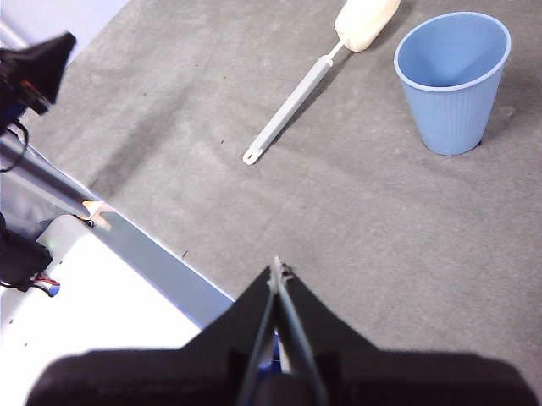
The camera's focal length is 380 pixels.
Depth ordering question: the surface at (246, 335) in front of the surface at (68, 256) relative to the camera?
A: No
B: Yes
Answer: B
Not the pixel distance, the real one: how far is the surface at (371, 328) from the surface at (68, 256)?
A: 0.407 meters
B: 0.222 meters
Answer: A
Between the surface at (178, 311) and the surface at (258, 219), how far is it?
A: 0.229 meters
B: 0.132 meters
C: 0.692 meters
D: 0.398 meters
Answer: B
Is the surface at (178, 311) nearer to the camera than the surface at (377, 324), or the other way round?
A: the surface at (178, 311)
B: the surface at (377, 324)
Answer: B
